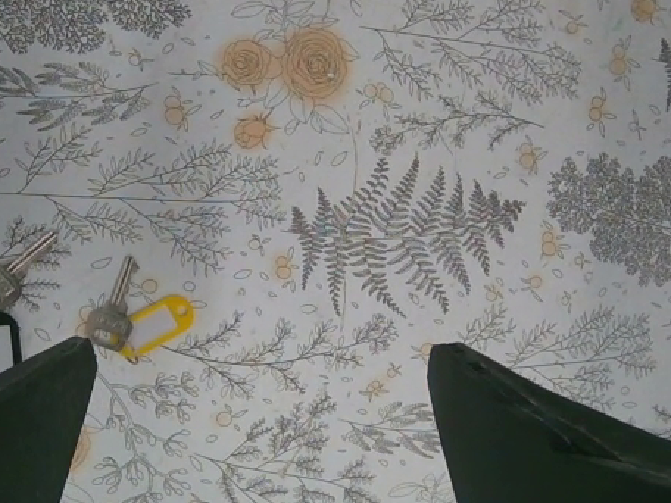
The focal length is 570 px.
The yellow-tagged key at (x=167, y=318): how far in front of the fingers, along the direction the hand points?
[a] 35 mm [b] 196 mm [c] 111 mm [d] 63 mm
c
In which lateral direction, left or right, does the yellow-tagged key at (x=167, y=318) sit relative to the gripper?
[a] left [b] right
a
